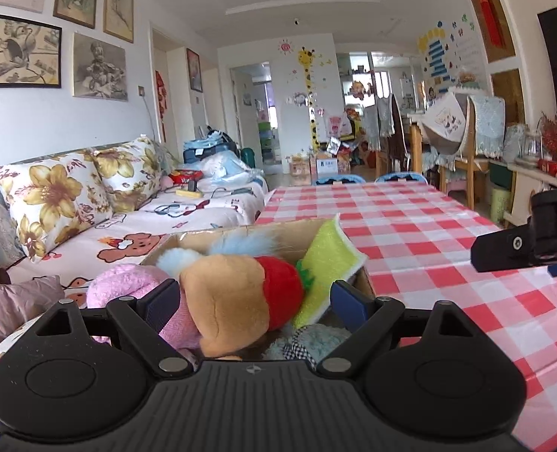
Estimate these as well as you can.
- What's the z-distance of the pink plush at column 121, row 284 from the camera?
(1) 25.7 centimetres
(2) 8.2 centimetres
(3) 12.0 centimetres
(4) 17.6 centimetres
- 4
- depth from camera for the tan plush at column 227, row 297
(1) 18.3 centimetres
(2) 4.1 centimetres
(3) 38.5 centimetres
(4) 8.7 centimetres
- 1
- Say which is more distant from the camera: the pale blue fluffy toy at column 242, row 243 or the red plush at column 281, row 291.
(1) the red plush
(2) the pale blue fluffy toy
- 2
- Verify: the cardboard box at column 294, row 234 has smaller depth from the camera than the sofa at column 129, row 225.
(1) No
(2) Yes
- 2
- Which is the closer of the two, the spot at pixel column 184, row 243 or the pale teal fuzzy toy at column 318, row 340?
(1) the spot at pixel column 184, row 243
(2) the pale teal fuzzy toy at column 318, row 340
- 2
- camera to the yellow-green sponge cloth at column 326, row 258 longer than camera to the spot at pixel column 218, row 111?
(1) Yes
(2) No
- 2
